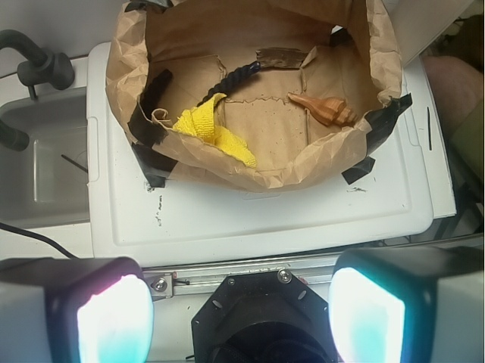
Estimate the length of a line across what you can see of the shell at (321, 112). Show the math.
Real size ≈ 2.8 cm
Opposite edges: (320, 123), (323, 98)
Apparent size = √((323 - 320)² + (123 - 98)²) = 25 px
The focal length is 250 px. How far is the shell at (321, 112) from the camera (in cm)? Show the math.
Depth = focal length × real size / apparent size = 250 × 2.8 / 25 = 28.0 cm
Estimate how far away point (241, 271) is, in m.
0.29
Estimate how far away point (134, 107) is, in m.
0.18
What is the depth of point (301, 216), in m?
0.29
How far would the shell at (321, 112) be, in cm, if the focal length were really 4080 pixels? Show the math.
Depth = focal length × real size / apparent size = 4080 × 2.8 / 25 = 457.0 cm
